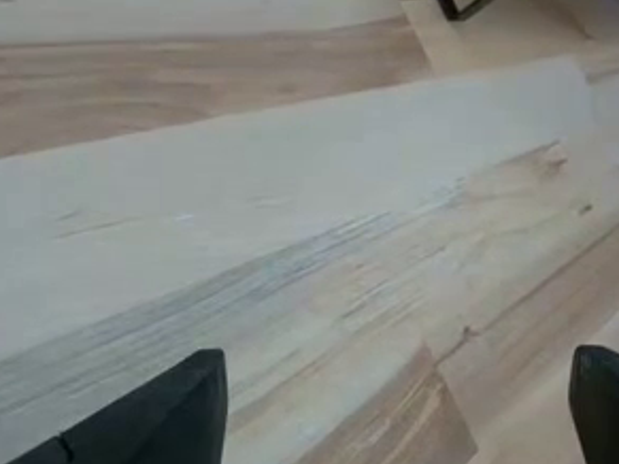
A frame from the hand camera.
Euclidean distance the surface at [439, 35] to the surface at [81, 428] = 276 mm
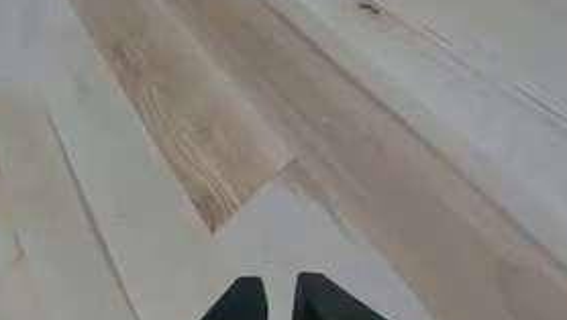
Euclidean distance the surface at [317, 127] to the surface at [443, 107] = 46 mm
